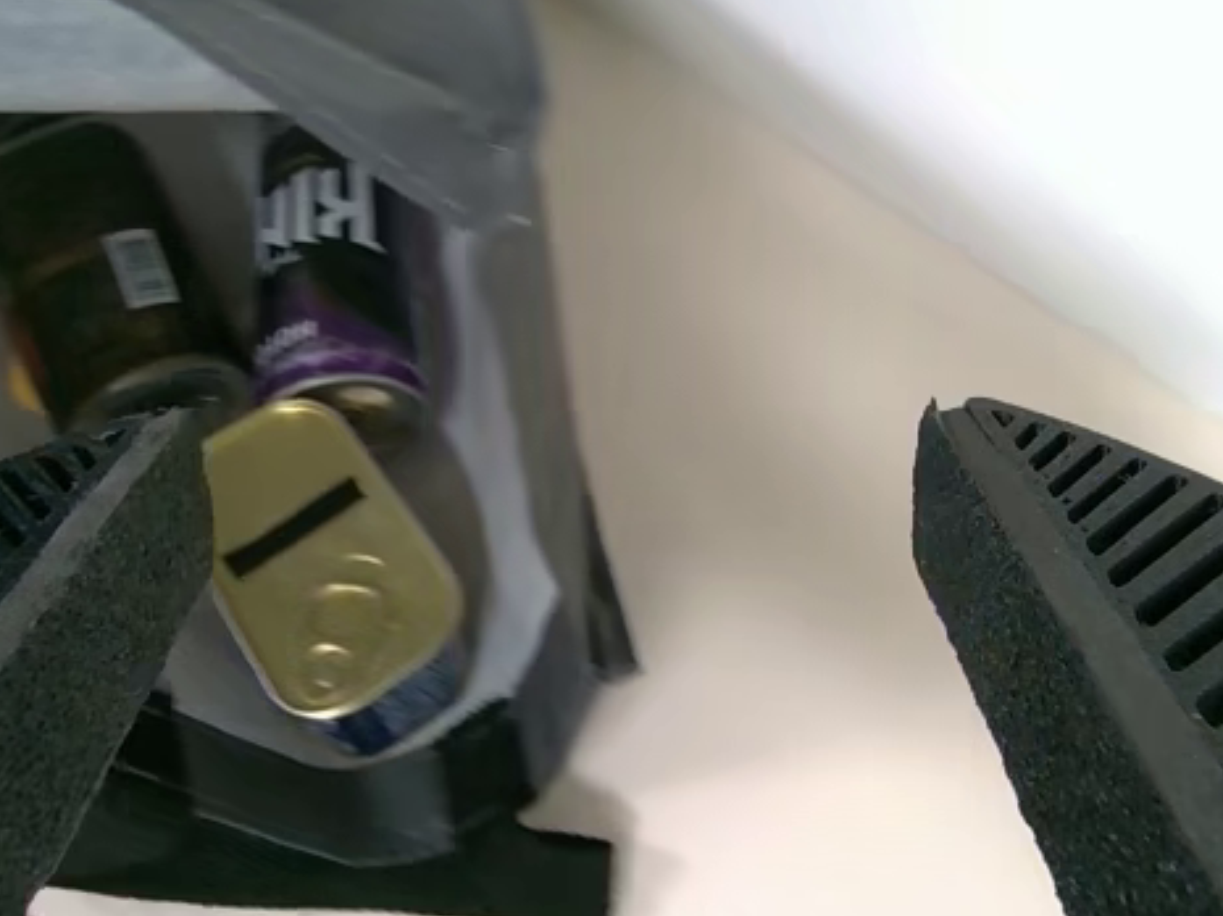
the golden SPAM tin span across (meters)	0.06
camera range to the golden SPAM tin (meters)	0.29
